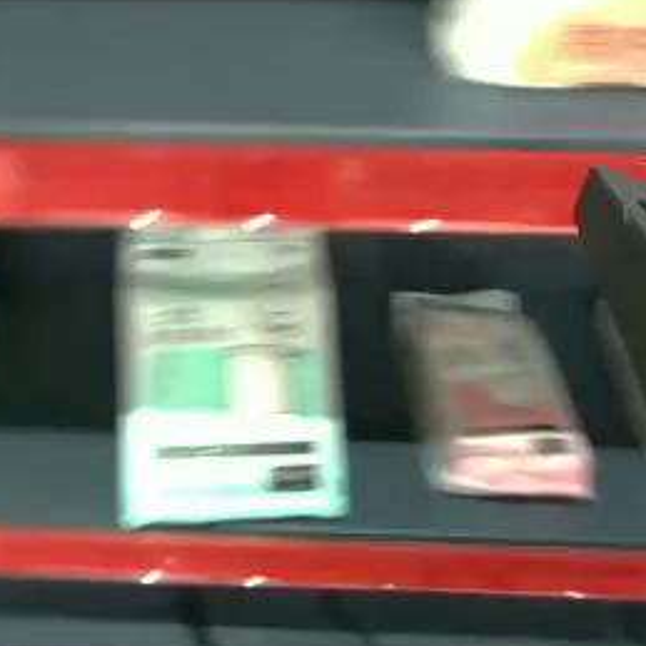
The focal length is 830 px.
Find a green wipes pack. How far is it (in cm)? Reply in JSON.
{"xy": [235, 440], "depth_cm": 68.1}
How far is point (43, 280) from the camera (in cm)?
87.9
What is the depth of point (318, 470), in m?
0.674
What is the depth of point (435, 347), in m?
0.758
